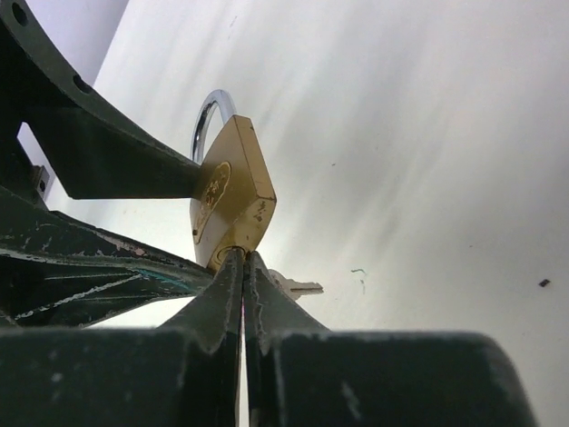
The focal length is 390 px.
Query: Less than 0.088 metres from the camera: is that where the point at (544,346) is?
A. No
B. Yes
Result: A.
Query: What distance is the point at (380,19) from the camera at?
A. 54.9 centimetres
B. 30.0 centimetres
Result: B.
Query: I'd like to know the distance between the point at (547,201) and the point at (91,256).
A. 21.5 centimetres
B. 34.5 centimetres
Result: A.
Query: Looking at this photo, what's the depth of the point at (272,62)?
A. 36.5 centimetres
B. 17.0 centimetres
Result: A.
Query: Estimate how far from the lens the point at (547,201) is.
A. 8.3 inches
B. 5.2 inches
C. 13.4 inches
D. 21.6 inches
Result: A.
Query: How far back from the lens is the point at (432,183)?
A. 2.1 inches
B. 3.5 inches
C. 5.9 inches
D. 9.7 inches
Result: D.
